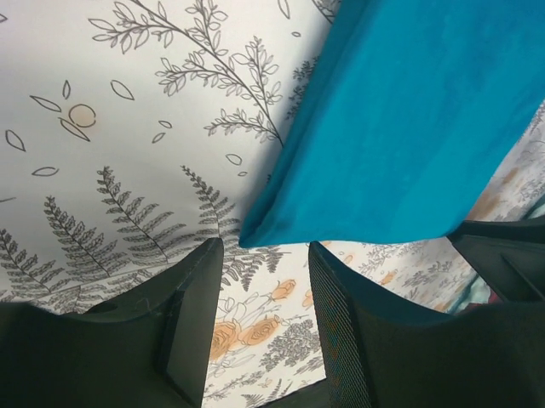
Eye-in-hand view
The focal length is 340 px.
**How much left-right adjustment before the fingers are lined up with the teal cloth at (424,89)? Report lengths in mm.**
81 mm to the right

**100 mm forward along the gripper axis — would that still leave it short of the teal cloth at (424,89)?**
No

